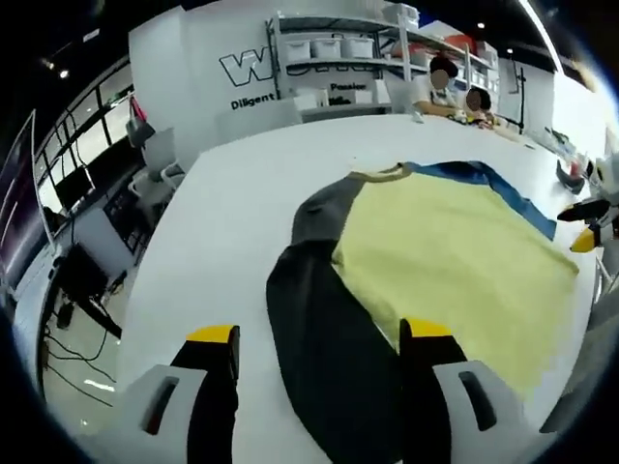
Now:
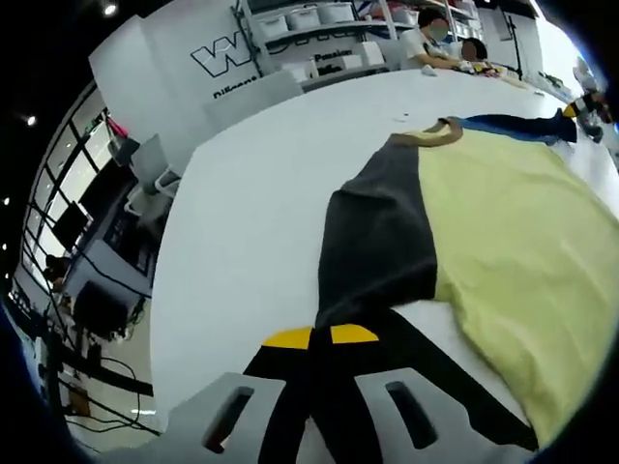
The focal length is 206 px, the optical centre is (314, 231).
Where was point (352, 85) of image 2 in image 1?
[345, 123]
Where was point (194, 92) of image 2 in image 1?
[214, 96]
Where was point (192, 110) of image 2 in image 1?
[209, 113]
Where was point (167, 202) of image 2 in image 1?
[168, 192]
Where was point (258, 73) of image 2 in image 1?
[276, 92]
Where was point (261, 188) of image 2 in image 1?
[233, 195]
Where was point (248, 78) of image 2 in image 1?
[265, 94]
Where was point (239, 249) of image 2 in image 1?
[208, 227]
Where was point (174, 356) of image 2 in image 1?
[151, 278]
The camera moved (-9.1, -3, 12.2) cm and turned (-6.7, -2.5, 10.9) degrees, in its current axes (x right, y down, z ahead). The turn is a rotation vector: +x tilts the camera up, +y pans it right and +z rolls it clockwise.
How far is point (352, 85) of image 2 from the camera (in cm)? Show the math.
Same point in image 1: (345, 123)
Lens distortion: too large to triangulate
Depth ≈ 62.0 cm
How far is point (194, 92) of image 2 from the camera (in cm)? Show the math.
Same point in image 1: (214, 96)
Lens distortion: too large to triangulate
Depth ≈ 155.7 cm
